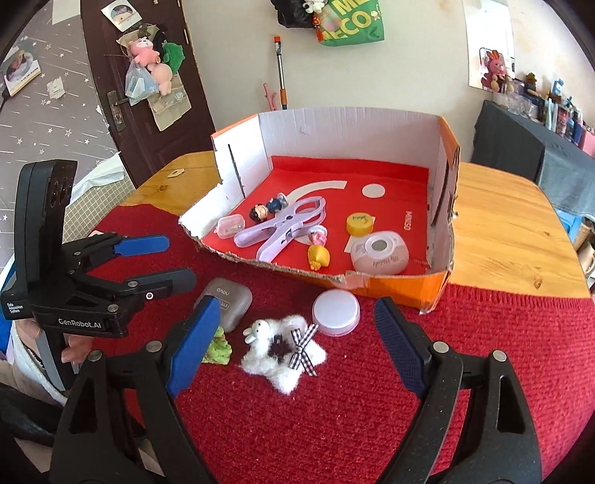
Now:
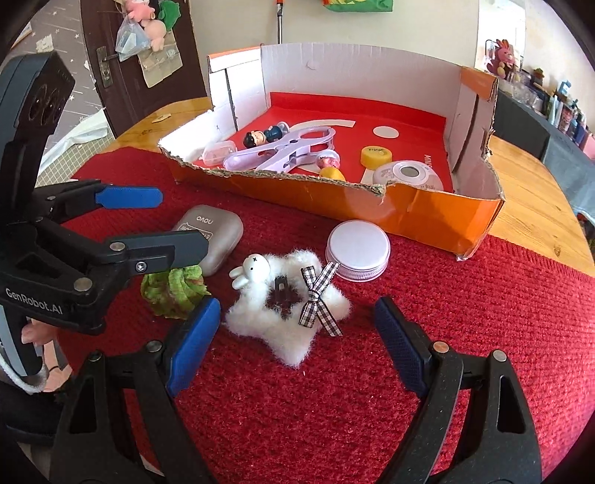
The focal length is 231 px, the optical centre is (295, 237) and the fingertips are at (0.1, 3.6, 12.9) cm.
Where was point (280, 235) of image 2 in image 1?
[278, 301]
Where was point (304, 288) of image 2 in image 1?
[293, 343]
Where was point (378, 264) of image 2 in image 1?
[349, 323]
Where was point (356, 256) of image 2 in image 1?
[333, 319]
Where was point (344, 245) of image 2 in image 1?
[324, 309]
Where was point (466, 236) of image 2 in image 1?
[421, 299]
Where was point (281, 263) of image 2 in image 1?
[278, 325]
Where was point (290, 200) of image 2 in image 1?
[285, 275]
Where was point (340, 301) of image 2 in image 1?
[318, 351]
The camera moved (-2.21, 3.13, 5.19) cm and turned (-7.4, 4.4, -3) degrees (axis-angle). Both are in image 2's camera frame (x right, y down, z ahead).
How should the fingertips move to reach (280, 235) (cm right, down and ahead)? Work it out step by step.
In image 1: (278, 301)
Lens distortion: small
With the camera's turn undone = (278, 301) rotated by (7.4, -4.4, 3) degrees = (258, 269)
Disparity in y = 269 − 235 = 34 px
Pixels from centre = 269 − 237 = 32 px
Depth = (focal length × move down − pixels from centre × move ahead) / disparity = (231 × 3.13 − 32 × 5.19) / 34 = (723.03 − 166.08) / 34 = 556.95 / 34 = 16.4 cm
Right of the camera = (x − centre x) × depth / focal length = (280 − 295) × 16.4 / 231 = -1.1 cm
Down from the camera = (y − centre y) × depth / focal length = (235 − 237) × 16.4 / 231 = -0.1 cm
Offset = (right, down, depth) − fingertips = (-1.1, -0.1, 16.4) − (0.1, 3.6, 12.9) = (-1.2, -3.7, 3.5) cm
Would closing now pinch that exact spot? no
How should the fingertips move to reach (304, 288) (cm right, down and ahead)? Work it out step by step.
In image 1: (293, 343)
Lens distortion: small
With the camera's turn undone = (293, 343) rotated by (7.4, -4.4, 3) degrees = (271, 308)
Disparity in x = 271 − 304 = -33 px
Pixels from centre = 271 − 295 = -24 px
Depth = (focal length × move right − pixels from centre × move ahead) / disparity = (231 × (-2.21) − (-24) × 5.19) / (-33) = (-510.51 − (-124.56)) / (-33) = -385.95 / (-33) = 11.7 cm
Right of the camera = (x − centre x) × depth / focal length = (304 − 295) × 11.7 / 231 = 0.5 cm
Down from the camera = (y − centre y) × depth / focal length = (288 − 237) × 11.7 / 231 = 2.6 cm
Offset = (right, down, depth) − fingertips = (0.5, 2.6, 11.7) − (0.1, 3.6, 12.9) = (0.4, -1.0, -1.2) cm
Would closing now pinch that exact spot? maybe
